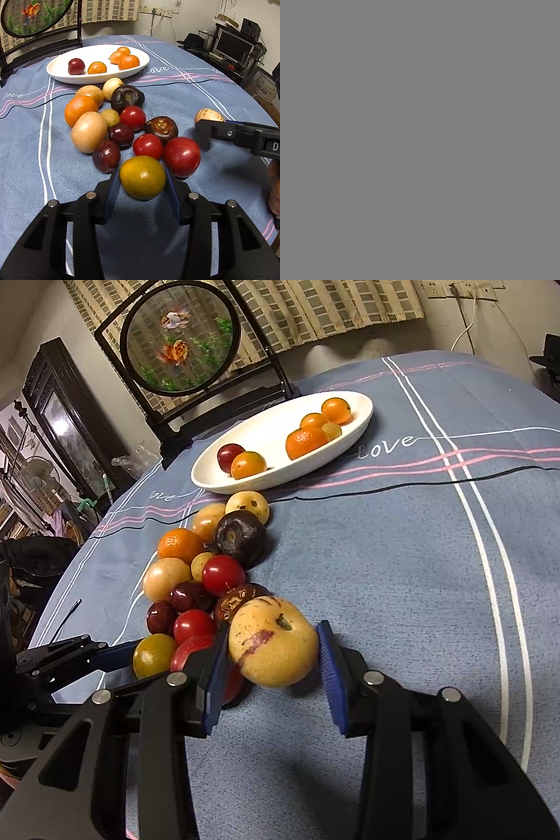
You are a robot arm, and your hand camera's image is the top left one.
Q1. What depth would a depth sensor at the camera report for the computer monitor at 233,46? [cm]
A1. 85.3 cm

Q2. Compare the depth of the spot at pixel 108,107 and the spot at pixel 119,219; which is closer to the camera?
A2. the spot at pixel 119,219

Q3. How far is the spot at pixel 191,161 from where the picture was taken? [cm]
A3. 11.4 cm

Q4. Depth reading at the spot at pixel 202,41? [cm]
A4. 90.7 cm

